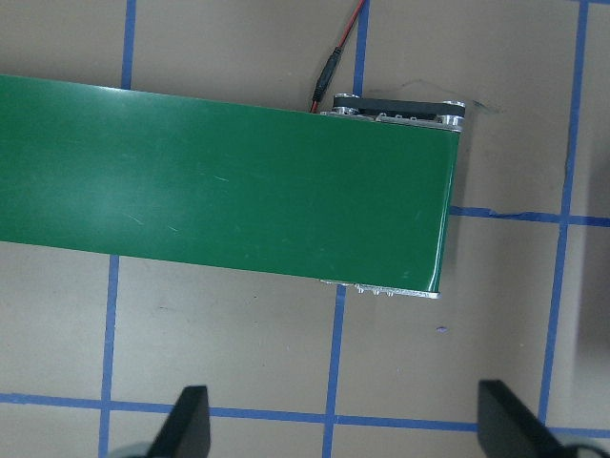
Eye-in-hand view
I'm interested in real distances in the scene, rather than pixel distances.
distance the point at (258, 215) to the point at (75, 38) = 27 centimeters
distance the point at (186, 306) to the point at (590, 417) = 47 centimeters
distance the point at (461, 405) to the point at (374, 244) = 23 centimeters
